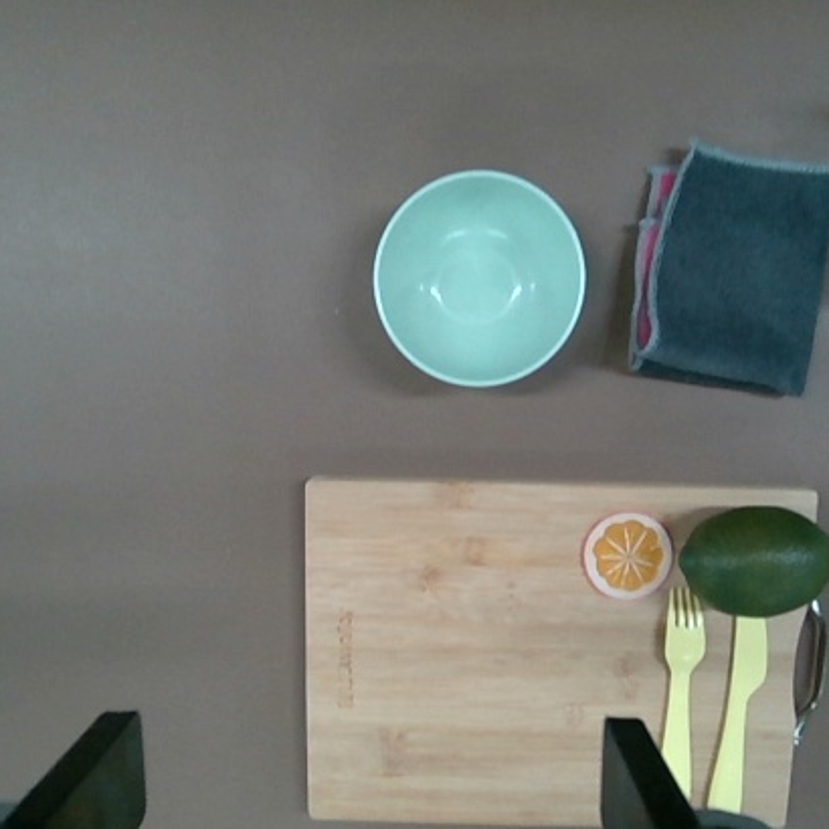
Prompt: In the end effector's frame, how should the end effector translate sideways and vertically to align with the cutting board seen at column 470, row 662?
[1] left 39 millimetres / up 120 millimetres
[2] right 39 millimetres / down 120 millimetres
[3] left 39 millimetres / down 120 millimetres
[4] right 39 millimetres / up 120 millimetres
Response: [2]

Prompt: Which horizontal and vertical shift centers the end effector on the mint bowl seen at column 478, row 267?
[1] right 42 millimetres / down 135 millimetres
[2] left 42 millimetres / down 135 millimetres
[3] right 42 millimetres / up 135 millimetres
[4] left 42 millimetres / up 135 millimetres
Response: [3]

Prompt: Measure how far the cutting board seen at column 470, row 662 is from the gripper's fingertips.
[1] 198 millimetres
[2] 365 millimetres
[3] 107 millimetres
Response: [2]

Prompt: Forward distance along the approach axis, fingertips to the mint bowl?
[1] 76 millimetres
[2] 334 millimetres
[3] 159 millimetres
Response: [2]

